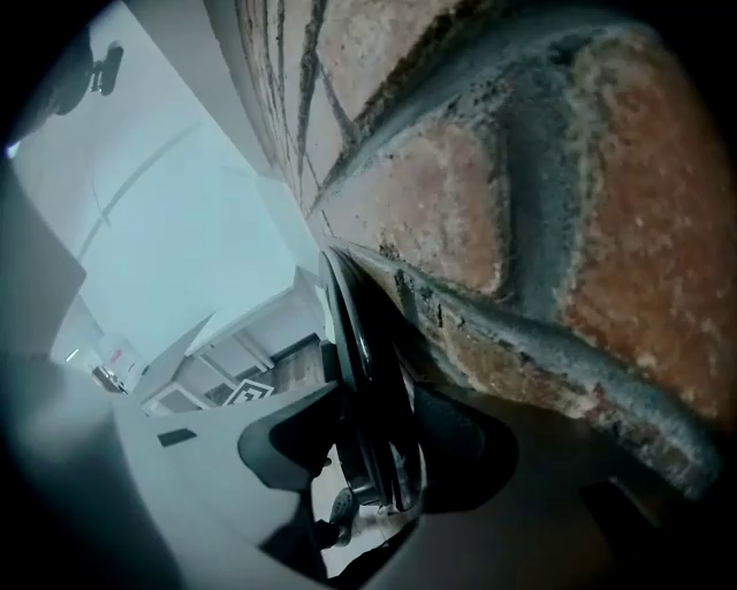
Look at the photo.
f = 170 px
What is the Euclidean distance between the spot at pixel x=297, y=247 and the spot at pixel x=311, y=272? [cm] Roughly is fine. About 20 centimeters.
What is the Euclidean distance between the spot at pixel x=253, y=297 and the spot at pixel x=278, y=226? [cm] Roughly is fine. About 49 centimeters.
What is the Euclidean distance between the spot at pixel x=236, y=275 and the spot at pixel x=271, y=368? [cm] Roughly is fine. About 93 centimeters.
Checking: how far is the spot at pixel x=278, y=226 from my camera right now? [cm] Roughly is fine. About 101 centimeters.
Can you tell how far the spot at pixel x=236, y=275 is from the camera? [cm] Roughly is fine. About 105 centimeters.
